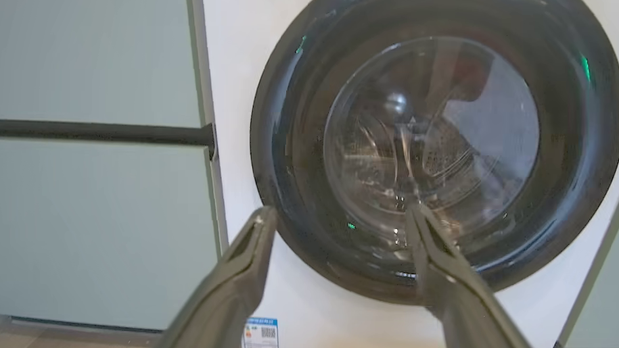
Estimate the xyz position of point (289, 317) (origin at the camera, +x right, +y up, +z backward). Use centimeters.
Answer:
(-3.5, -26.5, -61.6)

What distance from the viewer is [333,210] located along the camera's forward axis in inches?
20.03

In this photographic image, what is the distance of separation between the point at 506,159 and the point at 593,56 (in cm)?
16.8

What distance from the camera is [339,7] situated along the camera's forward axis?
1.223 feet

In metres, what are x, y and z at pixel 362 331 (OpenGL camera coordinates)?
(0.099, -0.295, -0.610)

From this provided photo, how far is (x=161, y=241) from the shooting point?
0.59m

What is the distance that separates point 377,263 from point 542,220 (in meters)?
0.25

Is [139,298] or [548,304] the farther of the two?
[139,298]

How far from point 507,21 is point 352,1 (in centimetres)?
18.8

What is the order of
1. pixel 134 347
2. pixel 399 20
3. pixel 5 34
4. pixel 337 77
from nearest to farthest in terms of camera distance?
pixel 399 20
pixel 337 77
pixel 5 34
pixel 134 347

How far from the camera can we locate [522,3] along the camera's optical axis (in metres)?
0.35

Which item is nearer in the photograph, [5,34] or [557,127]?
[557,127]

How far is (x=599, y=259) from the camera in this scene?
0.51m

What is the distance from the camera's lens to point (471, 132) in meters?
0.45

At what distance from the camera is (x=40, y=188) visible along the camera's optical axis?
0.58m

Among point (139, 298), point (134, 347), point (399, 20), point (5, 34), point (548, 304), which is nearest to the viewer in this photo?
point (399, 20)

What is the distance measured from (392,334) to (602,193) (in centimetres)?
41.9

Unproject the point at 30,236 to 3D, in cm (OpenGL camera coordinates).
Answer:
(-48.8, -10.9, -62.3)

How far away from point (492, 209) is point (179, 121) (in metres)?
0.48

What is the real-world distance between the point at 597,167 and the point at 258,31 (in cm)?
48.1

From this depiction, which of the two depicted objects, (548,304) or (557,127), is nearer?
(557,127)

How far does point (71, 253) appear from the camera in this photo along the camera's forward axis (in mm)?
630

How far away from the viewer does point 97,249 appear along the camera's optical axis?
24.27 inches
